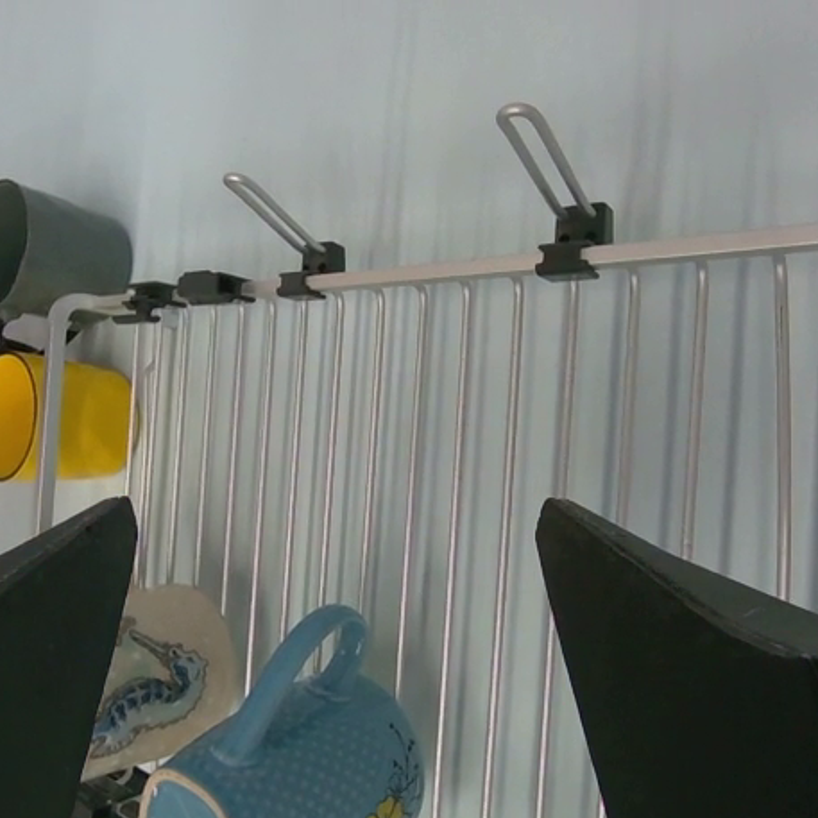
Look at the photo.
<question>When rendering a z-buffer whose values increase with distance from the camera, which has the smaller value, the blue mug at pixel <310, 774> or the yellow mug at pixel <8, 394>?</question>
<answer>The blue mug</answer>
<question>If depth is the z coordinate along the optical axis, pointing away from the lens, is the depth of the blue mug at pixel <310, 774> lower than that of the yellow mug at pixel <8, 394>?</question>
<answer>Yes</answer>
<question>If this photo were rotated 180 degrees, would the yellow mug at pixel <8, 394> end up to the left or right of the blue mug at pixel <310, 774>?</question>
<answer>Right</answer>
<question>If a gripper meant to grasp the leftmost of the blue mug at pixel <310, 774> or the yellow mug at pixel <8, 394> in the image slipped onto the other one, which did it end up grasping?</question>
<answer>The blue mug</answer>
